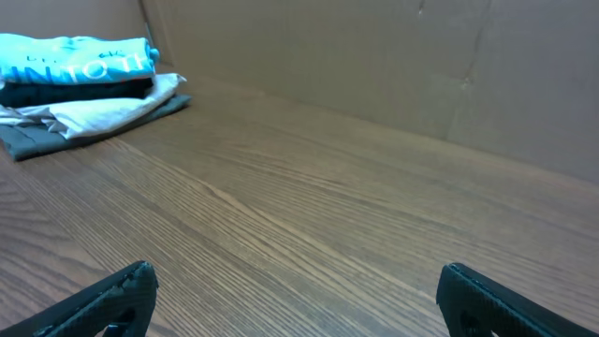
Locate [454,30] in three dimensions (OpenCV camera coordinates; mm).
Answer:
(261, -227, 499)

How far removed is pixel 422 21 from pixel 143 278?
57.8 cm

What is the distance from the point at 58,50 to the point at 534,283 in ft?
2.569

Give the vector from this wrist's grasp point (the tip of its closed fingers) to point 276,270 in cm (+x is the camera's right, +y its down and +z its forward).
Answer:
(-2.1, 7.1, 21.6)

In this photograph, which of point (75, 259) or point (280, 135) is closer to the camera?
point (75, 259)

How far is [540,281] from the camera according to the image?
311mm

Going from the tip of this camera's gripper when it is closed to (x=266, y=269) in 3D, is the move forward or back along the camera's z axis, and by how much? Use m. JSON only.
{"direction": "forward", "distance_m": 0.216}

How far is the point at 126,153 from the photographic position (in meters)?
0.495

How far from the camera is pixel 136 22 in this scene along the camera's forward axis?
93.5cm

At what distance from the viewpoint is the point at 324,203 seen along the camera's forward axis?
40.6cm

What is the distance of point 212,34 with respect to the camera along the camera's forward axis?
0.801 metres

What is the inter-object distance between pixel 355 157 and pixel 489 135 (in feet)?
0.821

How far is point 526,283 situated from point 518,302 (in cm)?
31.9

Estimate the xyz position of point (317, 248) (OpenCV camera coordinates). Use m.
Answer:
(0.023, 0.091, 0.339)

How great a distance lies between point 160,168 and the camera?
461 mm

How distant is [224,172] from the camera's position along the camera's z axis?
459 mm

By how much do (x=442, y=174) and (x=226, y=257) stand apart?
0.356m

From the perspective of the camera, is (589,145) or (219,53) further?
(219,53)

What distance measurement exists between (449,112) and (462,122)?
0.029 m

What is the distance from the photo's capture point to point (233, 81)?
0.836 meters

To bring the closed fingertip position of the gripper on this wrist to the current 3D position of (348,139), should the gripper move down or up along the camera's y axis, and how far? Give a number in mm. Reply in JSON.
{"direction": "up", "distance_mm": 86}

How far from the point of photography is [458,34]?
19.63 inches

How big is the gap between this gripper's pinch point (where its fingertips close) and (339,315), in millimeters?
206

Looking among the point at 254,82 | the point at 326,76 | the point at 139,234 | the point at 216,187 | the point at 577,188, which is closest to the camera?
the point at 139,234

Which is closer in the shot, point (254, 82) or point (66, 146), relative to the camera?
point (66, 146)

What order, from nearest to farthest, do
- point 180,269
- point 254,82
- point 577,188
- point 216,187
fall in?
point 180,269 → point 216,187 → point 577,188 → point 254,82

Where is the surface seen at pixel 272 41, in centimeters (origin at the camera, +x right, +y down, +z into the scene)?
(-5.6, -29.2, 70.6)
